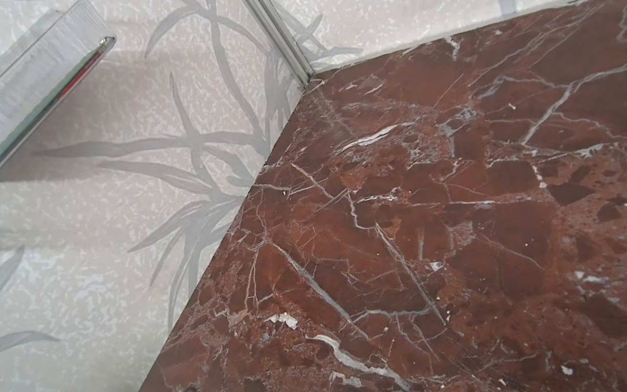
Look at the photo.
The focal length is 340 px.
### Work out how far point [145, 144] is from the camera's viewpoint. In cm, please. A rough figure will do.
55 cm

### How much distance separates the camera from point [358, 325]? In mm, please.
372 mm

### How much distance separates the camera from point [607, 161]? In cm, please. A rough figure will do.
34 cm

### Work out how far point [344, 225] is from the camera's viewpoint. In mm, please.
464 mm

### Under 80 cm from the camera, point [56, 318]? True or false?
true

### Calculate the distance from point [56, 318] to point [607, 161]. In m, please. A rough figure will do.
0.69 m

